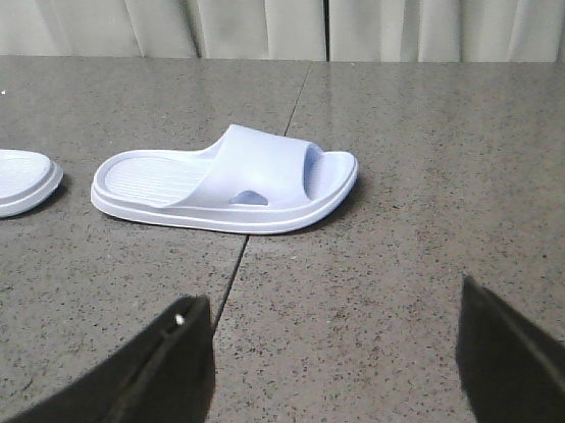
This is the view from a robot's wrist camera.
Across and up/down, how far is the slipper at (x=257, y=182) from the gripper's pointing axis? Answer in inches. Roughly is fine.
Left 2 inches, down 3 inches.

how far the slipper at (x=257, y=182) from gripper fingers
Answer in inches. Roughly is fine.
~12 inches.

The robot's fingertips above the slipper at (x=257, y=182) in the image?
No.

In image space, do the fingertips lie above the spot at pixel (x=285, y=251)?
No.

